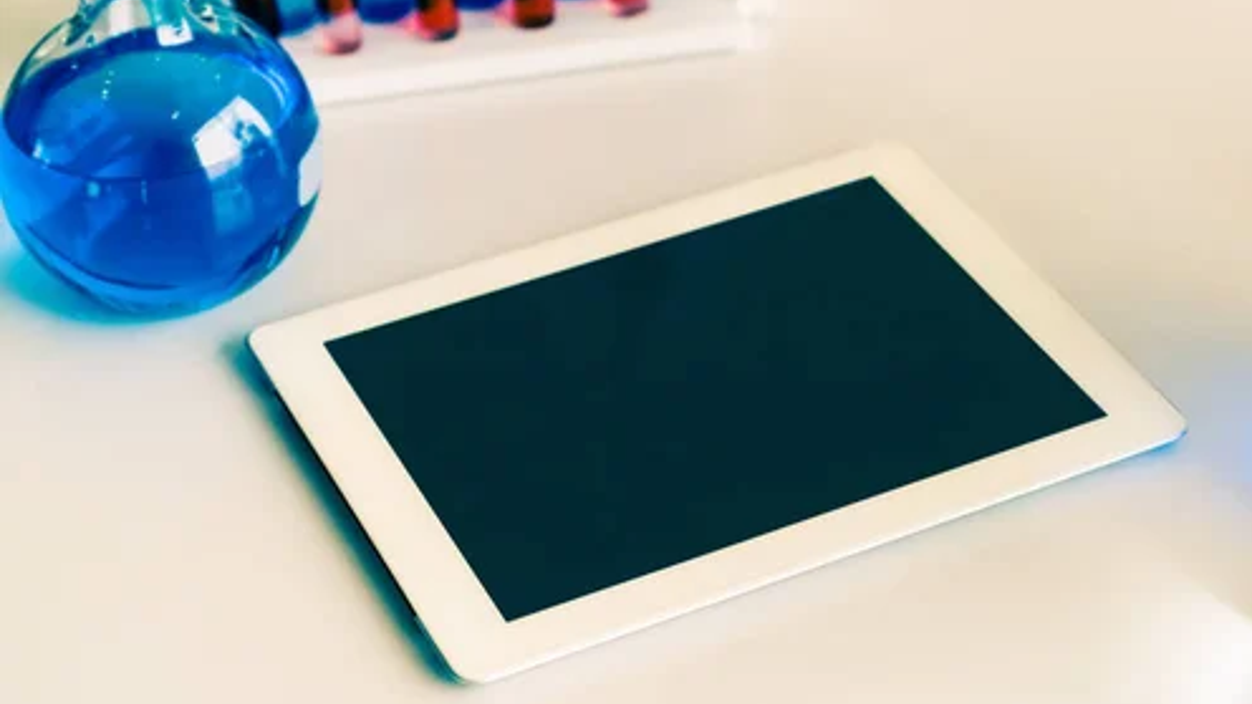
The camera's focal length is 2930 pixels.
How long is the tablet computer, as best you can tell?
1) 0.428m
2) 0.747m
3) 0.141m
4) 0.246m
4
